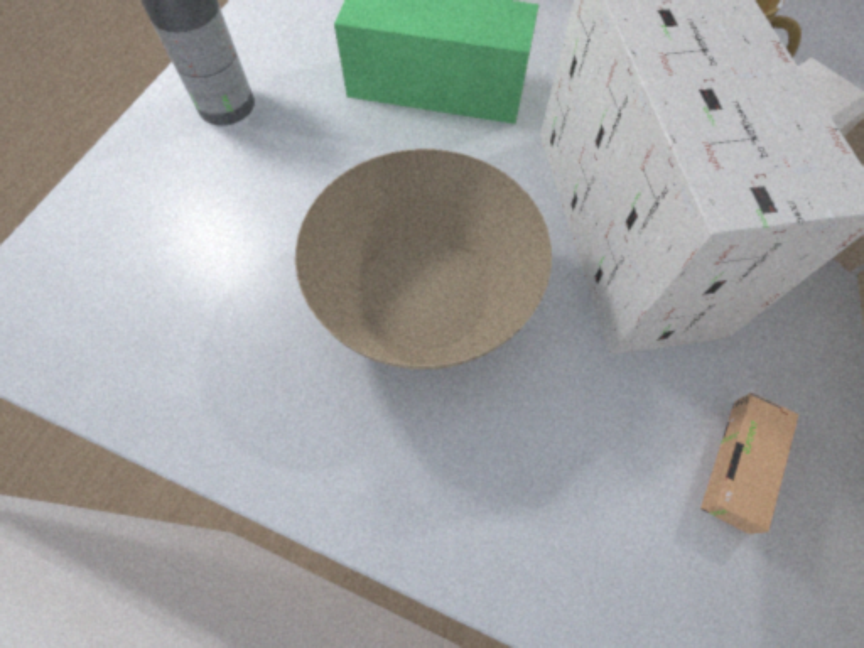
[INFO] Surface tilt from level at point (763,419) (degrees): 0°
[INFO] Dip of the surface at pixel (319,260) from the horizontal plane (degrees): 62°
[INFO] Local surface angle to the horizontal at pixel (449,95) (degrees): 90°
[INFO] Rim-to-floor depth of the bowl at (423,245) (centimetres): 7 centimeters
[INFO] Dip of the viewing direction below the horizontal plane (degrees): 65°
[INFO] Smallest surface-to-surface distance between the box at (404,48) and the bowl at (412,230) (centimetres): 12 centimeters
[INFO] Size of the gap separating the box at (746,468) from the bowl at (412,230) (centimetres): 17 centimeters
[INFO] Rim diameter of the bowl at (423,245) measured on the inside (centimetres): 18 centimeters
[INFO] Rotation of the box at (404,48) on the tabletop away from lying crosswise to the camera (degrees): 12°
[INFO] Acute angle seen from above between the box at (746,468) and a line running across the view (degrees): 61°
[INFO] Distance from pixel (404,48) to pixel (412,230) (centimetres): 17 centimeters
